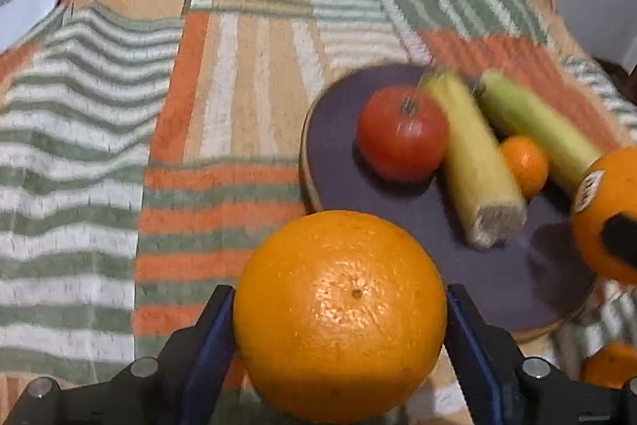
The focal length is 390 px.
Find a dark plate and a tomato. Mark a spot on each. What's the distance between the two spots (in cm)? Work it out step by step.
Dark plate: pixel (335, 166), depth ≈ 19.2 cm
Tomato: pixel (401, 133), depth ≈ 17.7 cm
Offset across the image ≈ 3.4 cm
Depth offset = 19.2 − 17.7 = 1.5 cm
Straight-line distance = √(offset across the image² + depth offset²) = √(3.4² + 1.5²) = 3.7 cm
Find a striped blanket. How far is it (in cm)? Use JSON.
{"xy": [48, 179], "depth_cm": 16.2}
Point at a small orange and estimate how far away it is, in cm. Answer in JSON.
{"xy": [524, 164], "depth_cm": 20.3}
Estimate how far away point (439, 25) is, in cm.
36.3
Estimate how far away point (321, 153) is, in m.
0.191
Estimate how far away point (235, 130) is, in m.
0.214
